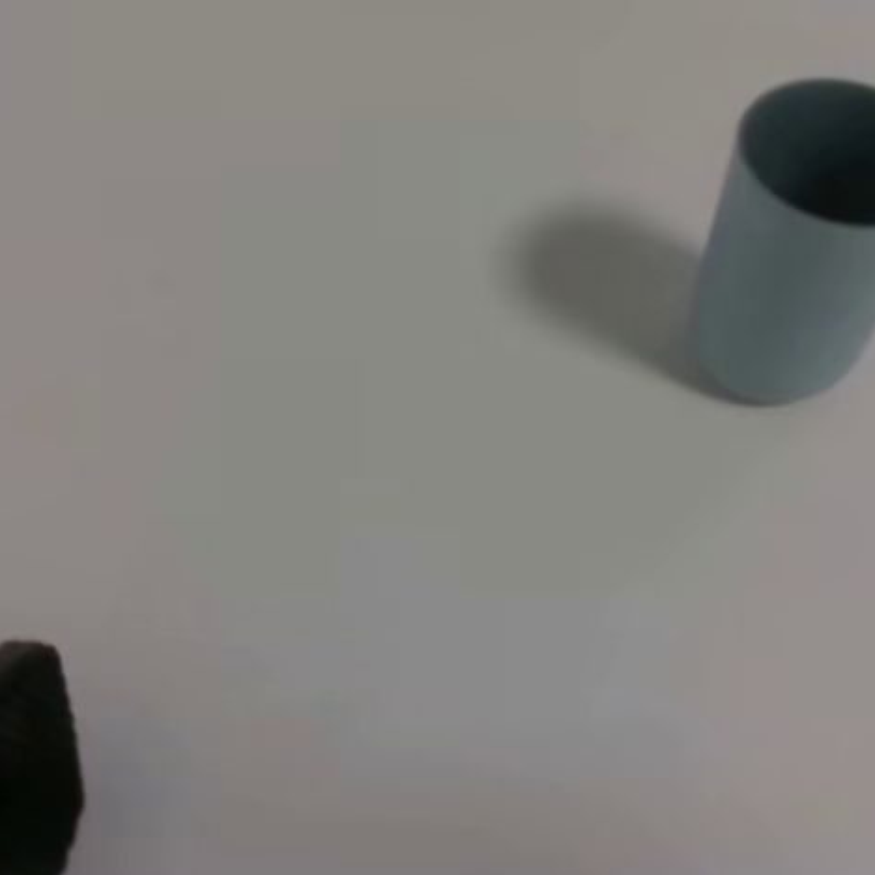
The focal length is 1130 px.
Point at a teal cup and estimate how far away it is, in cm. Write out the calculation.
Pixel: (840, 178)
Opposite edges: (778, 402), (865, 87)
Apparent span = √((865 - 778)² + (402 - 87)²) = 327 px
Actual span ≈ 10.1 cm
Depth = focal length × actual span / apparent span = 1130 × 10.1 / 327 = 34.9 cm
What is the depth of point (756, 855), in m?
0.288
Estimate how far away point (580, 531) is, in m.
0.350
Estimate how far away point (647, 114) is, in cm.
47.5
